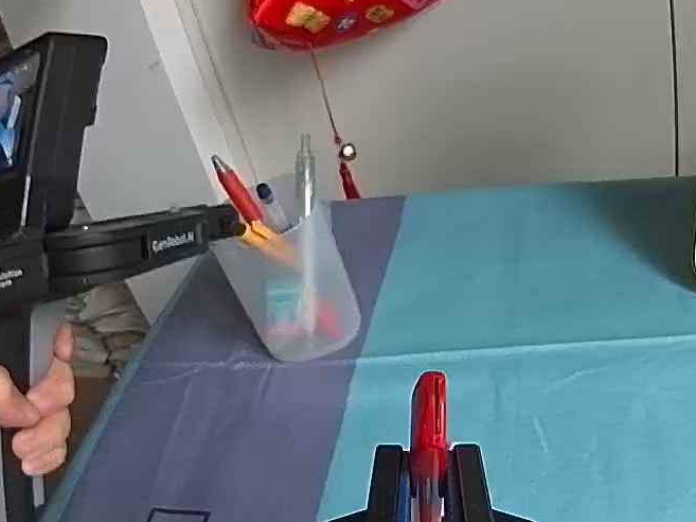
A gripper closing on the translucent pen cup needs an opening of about 7 cm.
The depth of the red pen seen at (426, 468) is 12 cm.
